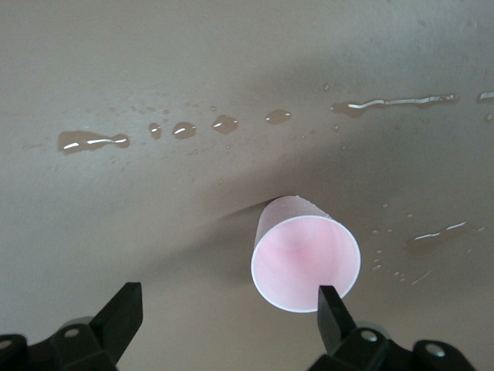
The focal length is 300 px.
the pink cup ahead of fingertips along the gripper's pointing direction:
125 mm.
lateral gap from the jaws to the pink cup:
Right: 63 mm.
